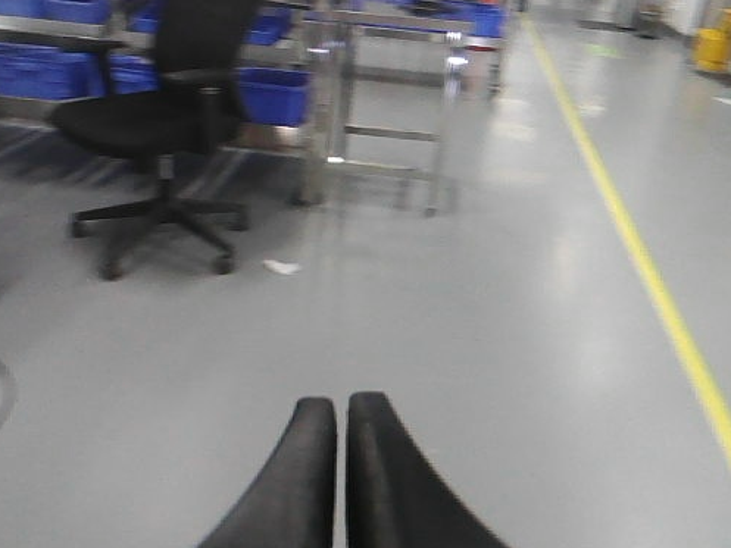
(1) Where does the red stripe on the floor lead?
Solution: The stripe is yellow, not red; it runs toward the back.
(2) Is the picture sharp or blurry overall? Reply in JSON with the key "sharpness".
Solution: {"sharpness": "blurry"}
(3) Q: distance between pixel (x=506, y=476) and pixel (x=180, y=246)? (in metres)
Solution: The distance is about 1.42m.
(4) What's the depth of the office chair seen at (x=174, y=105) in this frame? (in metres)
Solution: It's about 2.30m away.
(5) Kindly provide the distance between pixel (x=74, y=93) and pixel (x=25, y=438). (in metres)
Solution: About 1.65m apart.
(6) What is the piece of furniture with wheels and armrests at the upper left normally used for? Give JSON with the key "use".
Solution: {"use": "sitting on"}
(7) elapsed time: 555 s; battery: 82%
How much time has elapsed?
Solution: 555 s
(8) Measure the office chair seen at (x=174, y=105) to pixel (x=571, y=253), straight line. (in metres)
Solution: approx 1.51m
